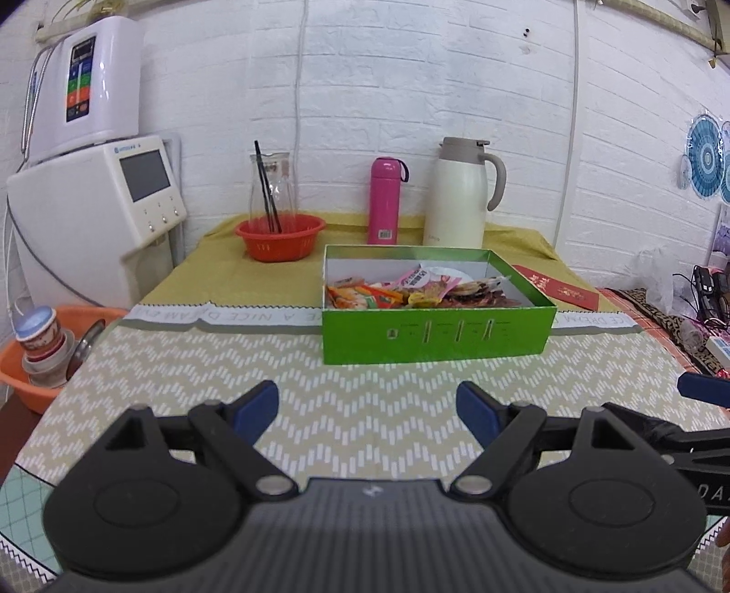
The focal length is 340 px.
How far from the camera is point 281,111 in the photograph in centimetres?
65.0

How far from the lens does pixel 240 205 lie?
0.74 meters

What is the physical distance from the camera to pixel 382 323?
1.158ft

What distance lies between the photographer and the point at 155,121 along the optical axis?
613mm

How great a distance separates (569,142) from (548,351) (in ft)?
2.04

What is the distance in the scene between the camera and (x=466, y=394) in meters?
0.13

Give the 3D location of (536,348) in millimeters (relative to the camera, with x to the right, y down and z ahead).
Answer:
(207, 58, 400)

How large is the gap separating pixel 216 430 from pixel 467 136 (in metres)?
0.79

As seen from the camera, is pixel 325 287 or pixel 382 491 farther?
pixel 325 287

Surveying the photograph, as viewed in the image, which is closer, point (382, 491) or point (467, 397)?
point (382, 491)

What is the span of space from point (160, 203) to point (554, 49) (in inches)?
39.57

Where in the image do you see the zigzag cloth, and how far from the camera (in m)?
(319, 410), 0.310 m

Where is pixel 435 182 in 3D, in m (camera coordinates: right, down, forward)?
(0.125, -0.253, 0.675)

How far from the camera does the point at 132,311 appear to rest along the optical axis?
1.431 ft

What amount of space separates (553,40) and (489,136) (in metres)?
0.35

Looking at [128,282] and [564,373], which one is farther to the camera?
[128,282]

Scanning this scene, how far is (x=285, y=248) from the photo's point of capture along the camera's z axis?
616mm

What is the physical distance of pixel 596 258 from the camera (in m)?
0.85
